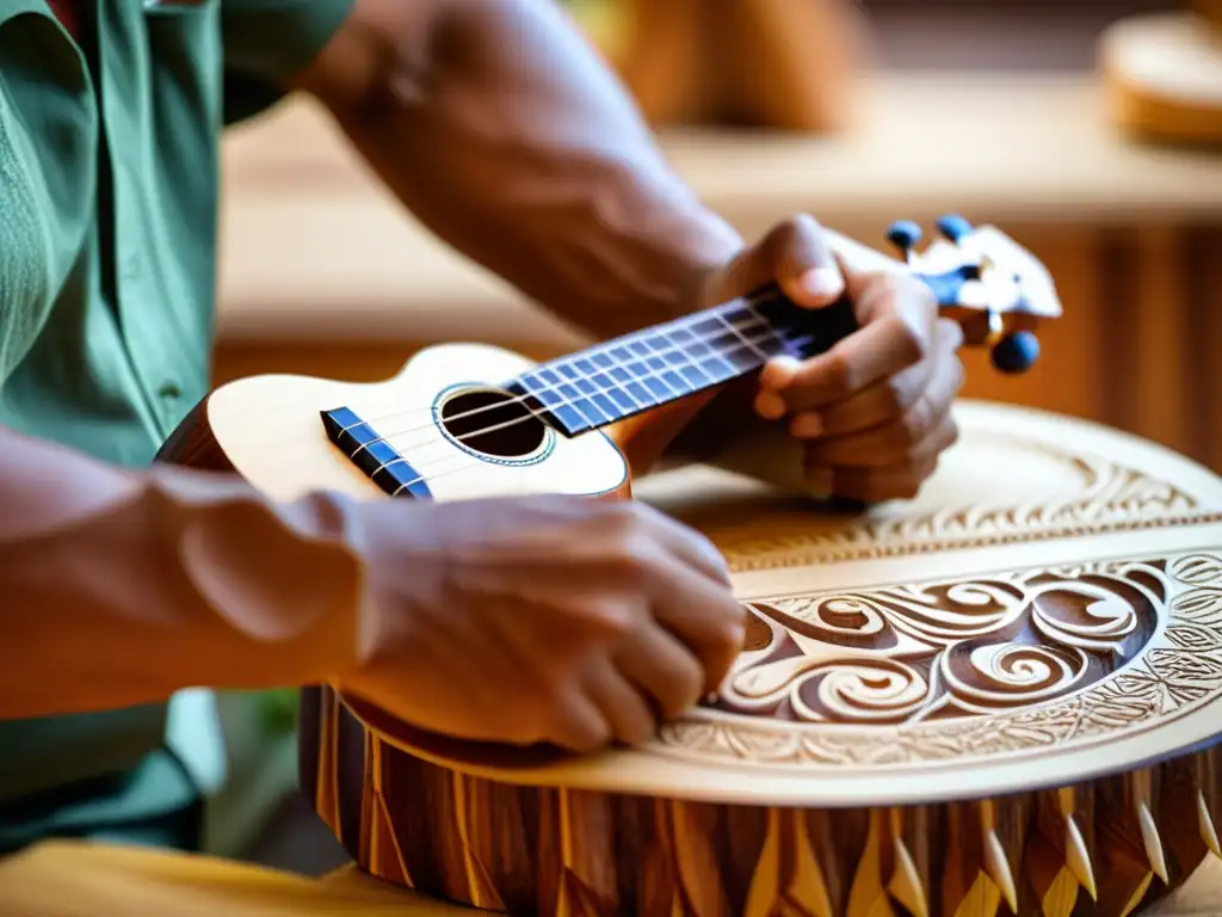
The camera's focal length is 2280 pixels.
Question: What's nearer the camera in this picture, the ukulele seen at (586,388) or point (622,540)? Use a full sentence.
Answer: Of the ukulele seen at (586,388) and point (622,540), nearest the camera position is point (622,540).

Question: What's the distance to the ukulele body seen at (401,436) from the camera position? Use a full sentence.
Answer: The camera depth at the ukulele body seen at (401,436) is 1144 millimeters.

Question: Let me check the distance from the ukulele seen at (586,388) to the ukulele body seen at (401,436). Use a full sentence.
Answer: As the crow flies, the ukulele seen at (586,388) to the ukulele body seen at (401,436) is 119 millimeters.

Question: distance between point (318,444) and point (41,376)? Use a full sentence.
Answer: The actual distance between point (318,444) and point (41,376) is close to 200 millimeters.

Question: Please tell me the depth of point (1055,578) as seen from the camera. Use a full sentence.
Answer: The camera's distance to point (1055,578) comes out to 1208 millimeters.

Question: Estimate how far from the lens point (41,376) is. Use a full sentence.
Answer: Measured from the camera, point (41,376) is 1233 millimeters away.

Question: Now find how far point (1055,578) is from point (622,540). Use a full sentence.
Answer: The Euclidean distance from point (622,540) to point (1055,578) measures 301 millimeters.

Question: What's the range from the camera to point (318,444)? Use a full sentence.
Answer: From the lens, point (318,444) is about 1124 millimeters away.

